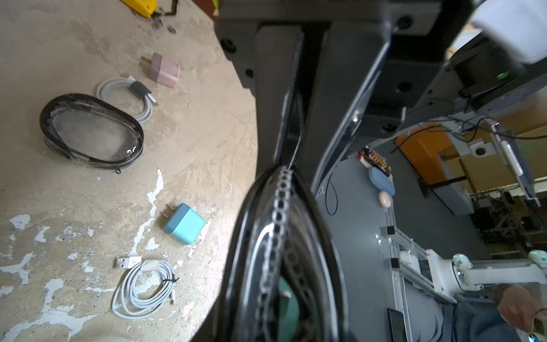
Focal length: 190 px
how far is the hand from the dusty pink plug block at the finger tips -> approximately 38.1 cm
